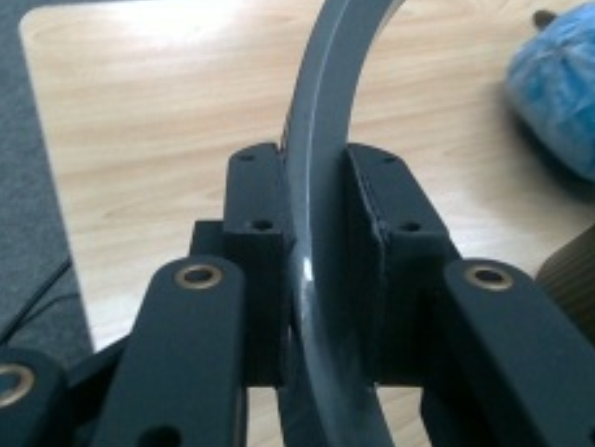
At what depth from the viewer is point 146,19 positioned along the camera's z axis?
19.00 inches

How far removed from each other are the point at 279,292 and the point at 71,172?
1.170 feet

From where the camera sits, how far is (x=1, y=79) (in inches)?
44.00

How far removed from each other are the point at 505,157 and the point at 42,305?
2.571ft

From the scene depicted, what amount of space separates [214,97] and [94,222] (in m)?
0.148

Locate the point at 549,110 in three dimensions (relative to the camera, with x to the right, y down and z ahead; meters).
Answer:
(0.212, -0.095, 0.479)

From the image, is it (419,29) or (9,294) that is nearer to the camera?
(419,29)

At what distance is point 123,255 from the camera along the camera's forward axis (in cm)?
38.4

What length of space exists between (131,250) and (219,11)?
24.9 centimetres

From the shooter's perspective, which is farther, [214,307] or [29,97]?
[29,97]

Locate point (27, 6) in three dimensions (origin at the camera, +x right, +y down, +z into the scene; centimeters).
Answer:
(-60.0, -48.2, 121.4)

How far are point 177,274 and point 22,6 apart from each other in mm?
1368

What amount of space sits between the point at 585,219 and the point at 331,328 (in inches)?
19.60

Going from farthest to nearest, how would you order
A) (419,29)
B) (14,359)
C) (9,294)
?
(9,294)
(419,29)
(14,359)

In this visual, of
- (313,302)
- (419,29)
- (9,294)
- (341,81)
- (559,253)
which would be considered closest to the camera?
(313,302)

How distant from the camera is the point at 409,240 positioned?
81mm

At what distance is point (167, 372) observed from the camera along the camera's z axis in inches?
2.36

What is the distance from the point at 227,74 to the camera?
0.480m

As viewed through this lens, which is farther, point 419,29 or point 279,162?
point 419,29

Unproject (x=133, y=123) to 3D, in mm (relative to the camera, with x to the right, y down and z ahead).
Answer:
(-128, -78, 433)

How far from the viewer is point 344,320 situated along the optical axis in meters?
0.093

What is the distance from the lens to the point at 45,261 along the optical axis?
98.5 cm

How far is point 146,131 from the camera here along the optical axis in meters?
0.433
